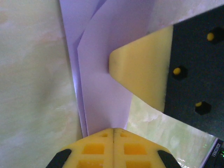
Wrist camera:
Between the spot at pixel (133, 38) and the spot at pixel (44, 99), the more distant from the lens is the spot at pixel (133, 38).
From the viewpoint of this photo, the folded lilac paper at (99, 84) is 8.3cm away.
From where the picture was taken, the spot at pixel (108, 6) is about 7.8cm away.
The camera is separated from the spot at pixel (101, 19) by 7.6cm.
